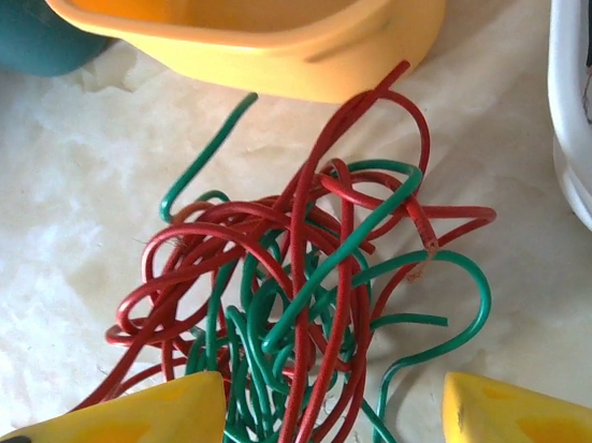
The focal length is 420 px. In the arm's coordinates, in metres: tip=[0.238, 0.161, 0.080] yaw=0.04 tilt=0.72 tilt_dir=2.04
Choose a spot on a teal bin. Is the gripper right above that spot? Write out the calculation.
Teal bin: at (31, 41)
Going straight down, the gripper lands at: (393, 363)
Gap right in the picture ≈ -0.170 m
Gap up in the picture ≈ 0.151 m
Picture right, in the arm's axes = (cos(yaw), sin(yaw)) = (cos(0.04), sin(0.04)) = (0.999, 0.040)
Picture up, in the arm's axes = (-sin(yaw), cos(yaw)) = (-0.040, 0.999)
Move = gap right × picture right + gap up × picture up = -0.170 × (0.999, 0.040) + 0.151 × (-0.040, 0.999) = (-0.176, 0.144) m
Goal = tip + move = (0.238, 0.161) + (-0.176, 0.144) = (0.062, 0.305) m
Distance to move = √((-0.176)² + 0.144²) = 0.227 m
Lined up (within 0.02 m)? 0.227 ≥ 0.02, so no
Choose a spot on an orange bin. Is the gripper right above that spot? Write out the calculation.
Orange bin: at (305, 35)
Going straight down, the gripper lands at: (393, 363)
Gap right in the picture ≈ -0.008 m
Gap up in the picture ≈ 0.092 m
Picture right, in the arm's axes = (cos(yaw), sin(yaw)) = (cos(0.04), sin(0.04)) = (0.999, 0.040)
Picture up, in the arm's axes = (-sin(yaw), cos(yaw)) = (-0.040, 0.999)
Move = gap right × picture right + gap up × picture up = -0.008 × (0.999, 0.040) + 0.092 × (-0.040, 0.999) = (-0.012, 0.092) m
Goal = tip + move = (0.238, 0.161) + (-0.012, 0.092) = (0.226, 0.253) m
Distance to move = √((-0.012)² + 0.092²) = 0.093 m
Lined up (within 0.02 m)? 0.093 ≥ 0.02, so no
